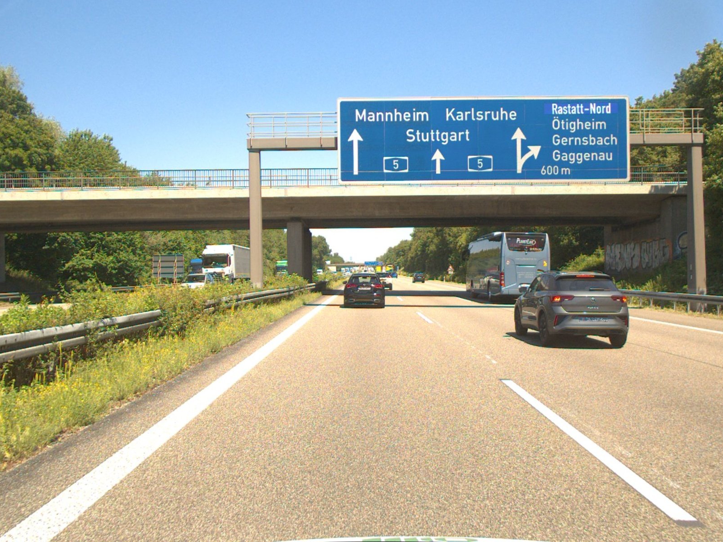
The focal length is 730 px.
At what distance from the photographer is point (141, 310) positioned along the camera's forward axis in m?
13.3

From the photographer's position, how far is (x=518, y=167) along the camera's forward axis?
31.1 metres

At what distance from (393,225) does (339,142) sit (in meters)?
25.9

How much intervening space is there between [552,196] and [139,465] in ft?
145

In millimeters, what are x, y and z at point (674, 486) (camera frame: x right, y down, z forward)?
(2284, 1500, 5271)

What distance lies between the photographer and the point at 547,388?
9807 mm

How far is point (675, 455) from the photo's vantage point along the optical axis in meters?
6.18

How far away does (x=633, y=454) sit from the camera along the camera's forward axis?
6.21 meters

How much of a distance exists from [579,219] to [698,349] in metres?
42.8

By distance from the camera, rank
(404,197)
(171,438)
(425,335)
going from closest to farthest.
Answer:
(171,438), (425,335), (404,197)

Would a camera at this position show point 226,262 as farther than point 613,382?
Yes

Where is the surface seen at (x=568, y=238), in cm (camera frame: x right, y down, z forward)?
(1897, -282, 6627)

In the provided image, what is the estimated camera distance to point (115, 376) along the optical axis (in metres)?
8.99

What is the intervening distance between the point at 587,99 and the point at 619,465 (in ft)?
91.4

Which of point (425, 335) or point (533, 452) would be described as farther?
point (425, 335)

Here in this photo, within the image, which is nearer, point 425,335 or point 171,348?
point 171,348

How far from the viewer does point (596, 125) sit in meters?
33.1

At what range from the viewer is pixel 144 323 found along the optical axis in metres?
13.4

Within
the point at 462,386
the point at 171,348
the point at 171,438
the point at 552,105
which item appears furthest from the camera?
the point at 552,105

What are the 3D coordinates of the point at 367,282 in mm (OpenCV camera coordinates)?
(230, 428, 29385)

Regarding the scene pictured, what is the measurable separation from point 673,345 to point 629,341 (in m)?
2.15

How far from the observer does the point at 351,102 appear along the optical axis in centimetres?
3105

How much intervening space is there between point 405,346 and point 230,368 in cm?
468
